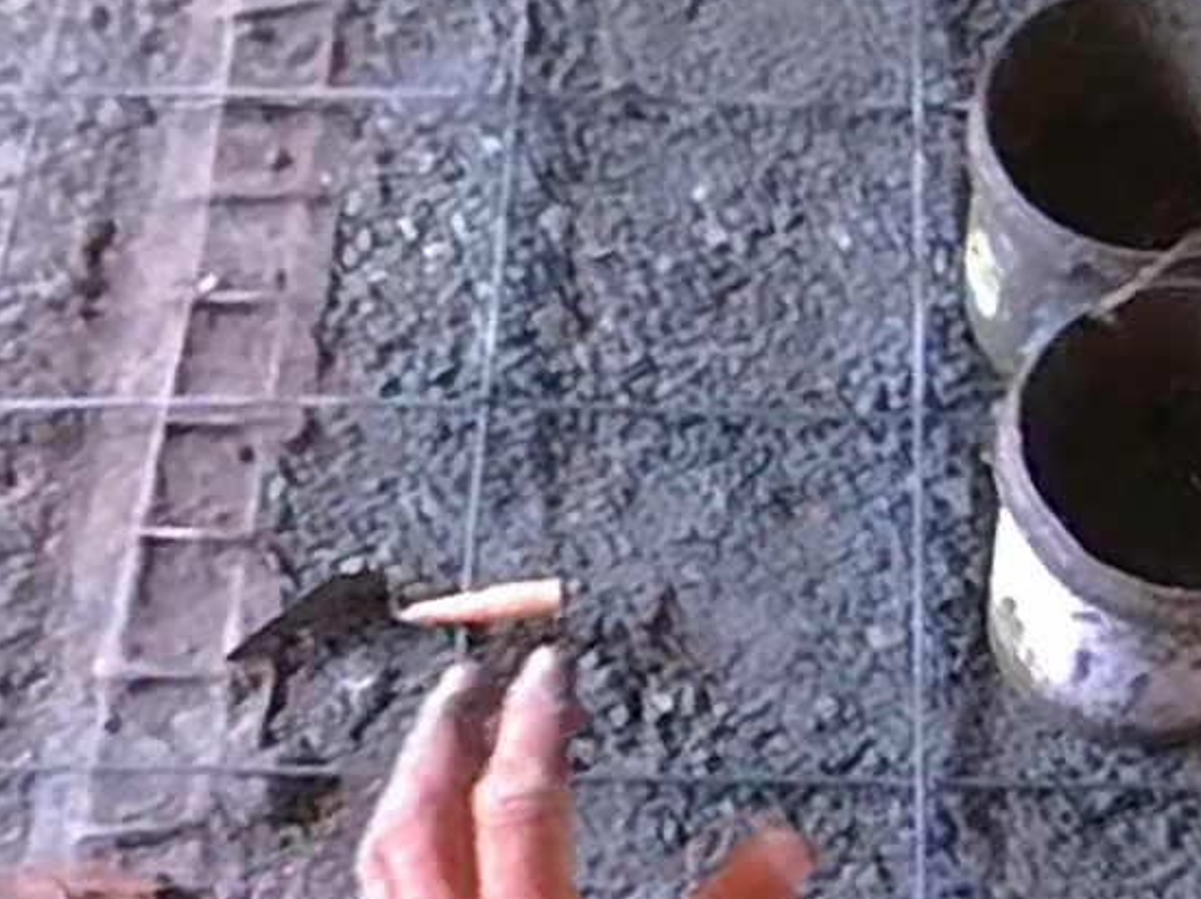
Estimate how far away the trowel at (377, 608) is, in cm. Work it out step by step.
Opposite edges: (240, 640), (566, 602)
Actual size ≈ 32.7 cm
Apparent size = √((566 - 240)² + (640 - 602)²) = 328 px
Focal length ≈ 1570 px
Distance from the camera = focal length · actual size / apparent size = 1570 · 32.7 / 328 = 156.5 cm
